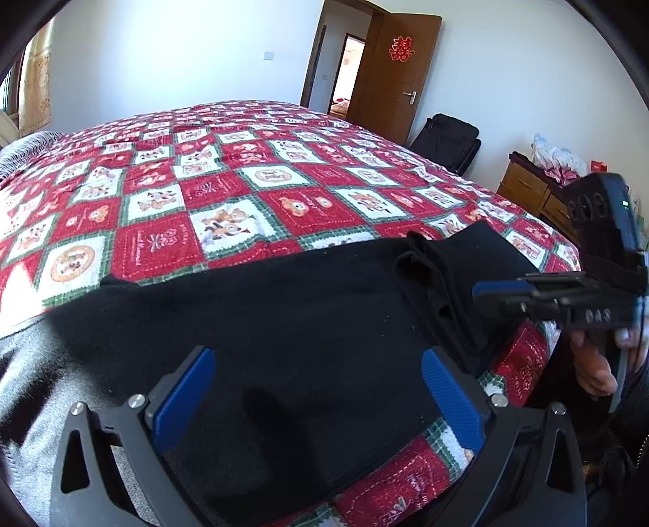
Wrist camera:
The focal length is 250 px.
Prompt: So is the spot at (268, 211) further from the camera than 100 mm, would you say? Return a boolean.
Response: true

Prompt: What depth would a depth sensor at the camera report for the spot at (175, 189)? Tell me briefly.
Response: 275 mm, roughly.

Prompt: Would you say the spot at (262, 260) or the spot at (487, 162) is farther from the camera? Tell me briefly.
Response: The spot at (487, 162), it's more distant.

